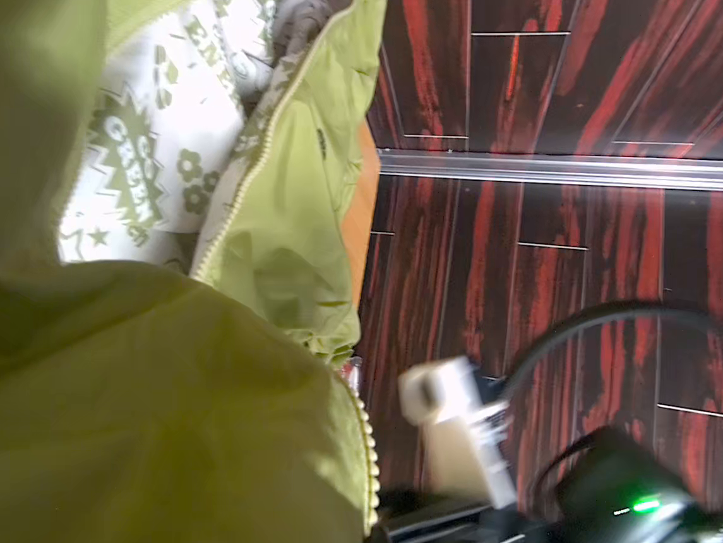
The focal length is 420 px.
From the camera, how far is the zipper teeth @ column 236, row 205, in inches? Relative to the camera, the zipper teeth @ column 236, row 205 sits at a depth of 9.4 inches.
